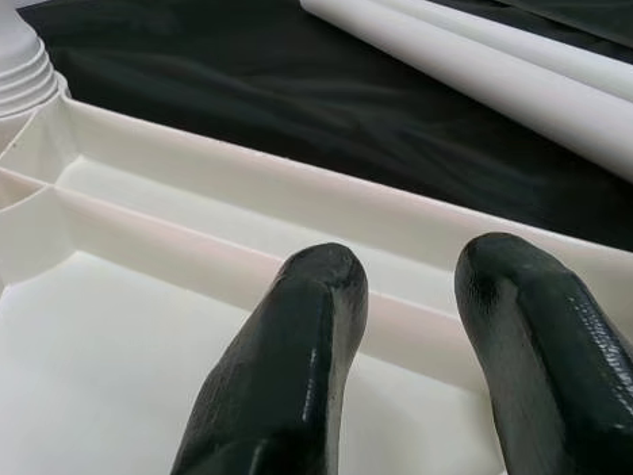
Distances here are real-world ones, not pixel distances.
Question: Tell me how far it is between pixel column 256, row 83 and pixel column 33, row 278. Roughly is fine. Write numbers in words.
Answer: twenty-one centimetres

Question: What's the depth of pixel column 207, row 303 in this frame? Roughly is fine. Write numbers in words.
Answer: twenty-two centimetres

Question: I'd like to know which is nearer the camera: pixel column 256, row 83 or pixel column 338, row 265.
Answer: pixel column 338, row 265

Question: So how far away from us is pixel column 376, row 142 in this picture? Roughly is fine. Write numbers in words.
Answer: thirty-two centimetres

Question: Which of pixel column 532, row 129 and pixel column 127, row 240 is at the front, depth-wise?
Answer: pixel column 127, row 240

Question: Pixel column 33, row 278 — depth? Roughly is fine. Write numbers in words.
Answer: twenty-four centimetres

